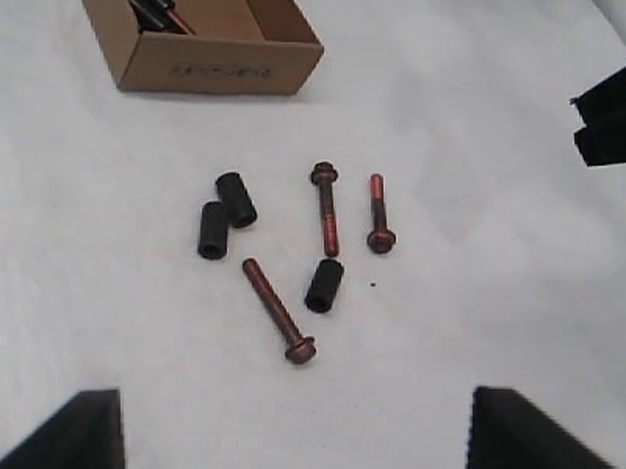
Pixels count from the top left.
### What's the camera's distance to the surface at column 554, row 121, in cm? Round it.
about 77 centimetres

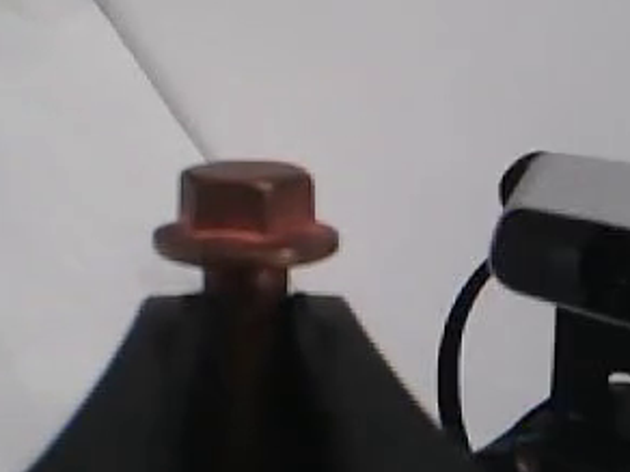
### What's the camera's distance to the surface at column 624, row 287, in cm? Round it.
about 21 centimetres

